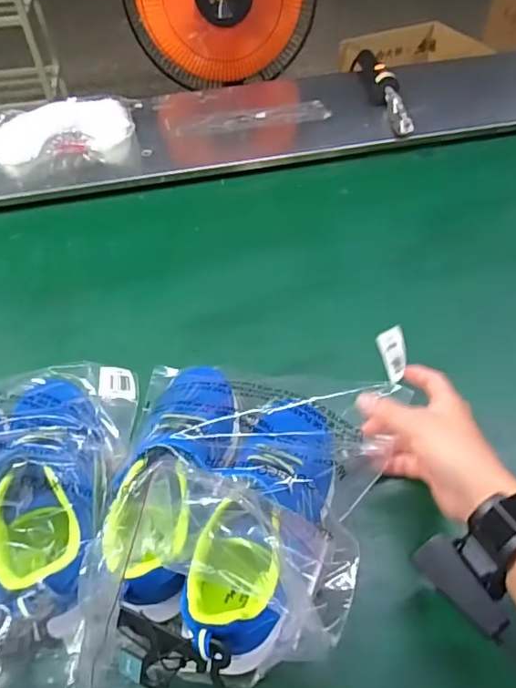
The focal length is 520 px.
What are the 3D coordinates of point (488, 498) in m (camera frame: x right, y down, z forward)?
(0.157, 0.105, 0.348)

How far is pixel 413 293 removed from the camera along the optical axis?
0.598m

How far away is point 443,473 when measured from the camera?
378 millimetres

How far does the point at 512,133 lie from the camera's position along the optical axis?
0.813 metres

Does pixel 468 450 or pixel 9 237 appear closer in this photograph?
pixel 468 450

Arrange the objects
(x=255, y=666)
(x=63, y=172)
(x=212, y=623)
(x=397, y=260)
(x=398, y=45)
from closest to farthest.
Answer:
(x=212, y=623) < (x=255, y=666) < (x=397, y=260) < (x=63, y=172) < (x=398, y=45)

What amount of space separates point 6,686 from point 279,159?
2.404 feet

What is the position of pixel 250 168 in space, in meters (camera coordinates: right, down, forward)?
(-0.011, -0.267, 0.802)

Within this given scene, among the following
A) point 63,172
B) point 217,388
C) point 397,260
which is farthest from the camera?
point 63,172

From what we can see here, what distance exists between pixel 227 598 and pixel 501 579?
0.640ft

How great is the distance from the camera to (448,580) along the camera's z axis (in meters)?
0.355

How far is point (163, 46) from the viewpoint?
912 mm

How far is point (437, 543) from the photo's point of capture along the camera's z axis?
0.366 m

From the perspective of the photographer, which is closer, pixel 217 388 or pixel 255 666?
pixel 255 666

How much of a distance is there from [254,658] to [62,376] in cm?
29.2

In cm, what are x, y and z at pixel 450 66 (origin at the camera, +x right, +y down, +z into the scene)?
(41.1, -58.9, 112.2)

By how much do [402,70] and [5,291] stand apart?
37.58 inches

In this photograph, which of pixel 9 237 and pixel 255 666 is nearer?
pixel 255 666

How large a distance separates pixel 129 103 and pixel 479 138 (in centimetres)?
56.7

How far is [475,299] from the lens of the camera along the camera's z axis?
58.5 centimetres

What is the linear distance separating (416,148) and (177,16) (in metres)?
0.455

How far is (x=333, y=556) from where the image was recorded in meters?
0.365

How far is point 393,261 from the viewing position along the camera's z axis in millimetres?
633
